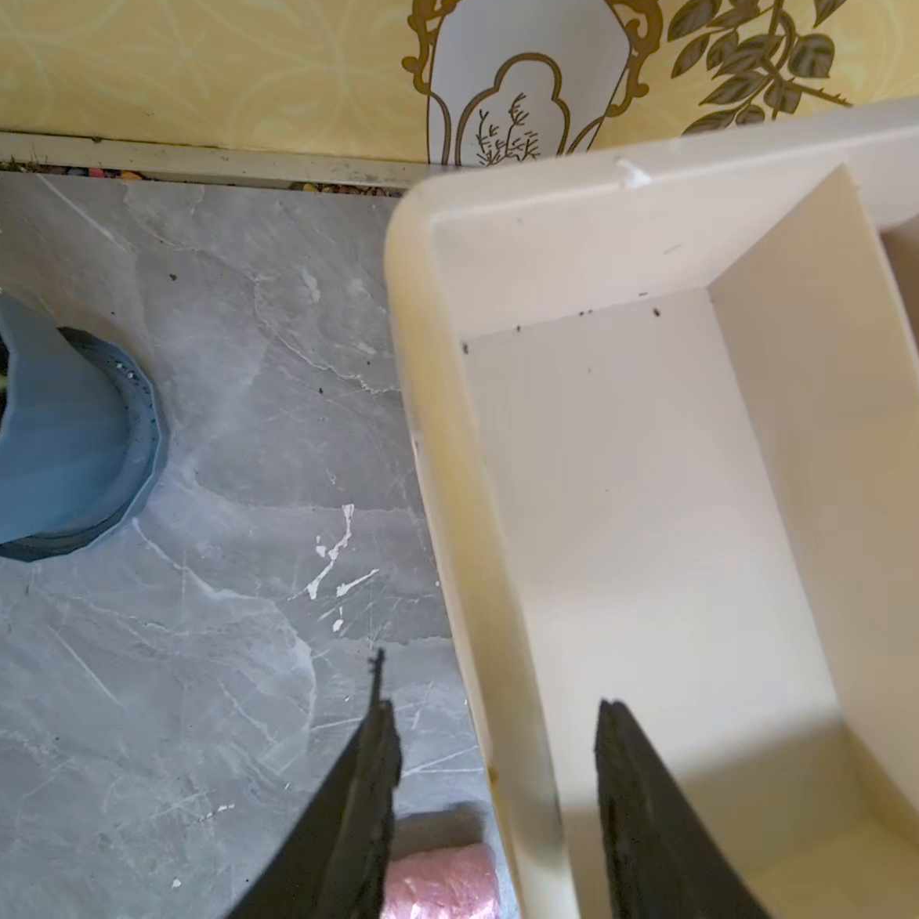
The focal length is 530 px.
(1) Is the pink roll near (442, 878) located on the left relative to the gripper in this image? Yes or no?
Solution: Yes.
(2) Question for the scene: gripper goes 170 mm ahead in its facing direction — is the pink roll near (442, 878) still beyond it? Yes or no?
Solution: No.
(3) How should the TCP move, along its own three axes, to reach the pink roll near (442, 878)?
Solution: Left 28 mm; down 257 mm; forward 98 mm.
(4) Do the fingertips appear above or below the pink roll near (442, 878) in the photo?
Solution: Above.
